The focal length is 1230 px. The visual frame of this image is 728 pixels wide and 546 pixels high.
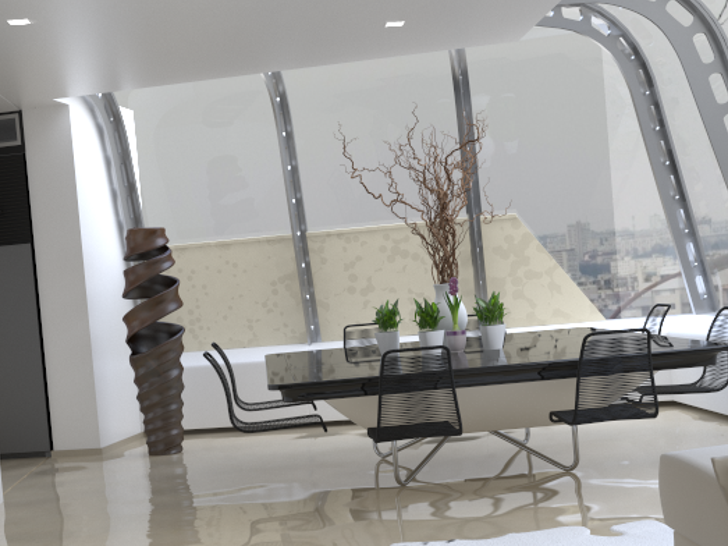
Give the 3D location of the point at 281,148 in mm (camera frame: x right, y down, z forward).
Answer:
(-704, -1058, 10572)

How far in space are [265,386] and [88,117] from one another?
110 inches

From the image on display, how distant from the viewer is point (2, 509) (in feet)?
25.3

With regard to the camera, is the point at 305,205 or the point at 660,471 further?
the point at 305,205

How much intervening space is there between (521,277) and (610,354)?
4684mm

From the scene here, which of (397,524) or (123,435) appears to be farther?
(123,435)

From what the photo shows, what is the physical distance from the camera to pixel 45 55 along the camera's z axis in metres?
8.05

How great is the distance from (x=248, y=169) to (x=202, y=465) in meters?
3.08

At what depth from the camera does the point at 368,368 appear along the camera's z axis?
7.04 meters

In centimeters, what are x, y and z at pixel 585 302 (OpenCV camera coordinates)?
(192, 27, 1088)

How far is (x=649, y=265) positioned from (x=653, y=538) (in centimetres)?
552

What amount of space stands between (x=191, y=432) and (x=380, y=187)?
9.27 ft

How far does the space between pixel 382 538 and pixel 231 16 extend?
3.30 metres

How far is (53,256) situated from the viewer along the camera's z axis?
1015 centimetres

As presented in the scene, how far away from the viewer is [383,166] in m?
10.8

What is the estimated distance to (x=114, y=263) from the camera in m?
10.8

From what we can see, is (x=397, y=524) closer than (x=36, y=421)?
Yes

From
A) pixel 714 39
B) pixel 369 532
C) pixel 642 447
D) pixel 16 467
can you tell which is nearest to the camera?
pixel 369 532

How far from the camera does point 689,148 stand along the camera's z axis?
1004 cm

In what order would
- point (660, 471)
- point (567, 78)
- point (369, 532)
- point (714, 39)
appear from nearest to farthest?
point (660, 471) → point (369, 532) → point (714, 39) → point (567, 78)

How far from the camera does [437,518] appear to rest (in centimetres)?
637

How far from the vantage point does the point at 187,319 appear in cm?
1140

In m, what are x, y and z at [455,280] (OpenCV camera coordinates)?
(0.58, 0.05, 7.88)
